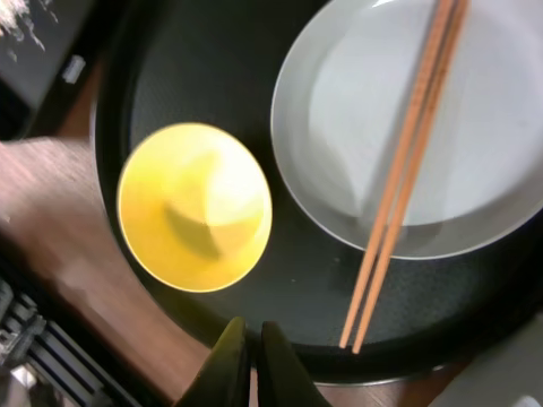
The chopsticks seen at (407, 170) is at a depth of 24 centimeters.
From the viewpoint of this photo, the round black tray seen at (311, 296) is 29 centimeters away.
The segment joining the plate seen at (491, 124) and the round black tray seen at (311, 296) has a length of 17 centimeters.
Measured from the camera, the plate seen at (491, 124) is 24 centimeters away.
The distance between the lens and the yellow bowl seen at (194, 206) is 31 centimeters.
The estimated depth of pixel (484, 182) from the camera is 25 centimeters.
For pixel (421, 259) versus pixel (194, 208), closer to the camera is pixel (421, 259).
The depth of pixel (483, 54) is 24 centimeters.
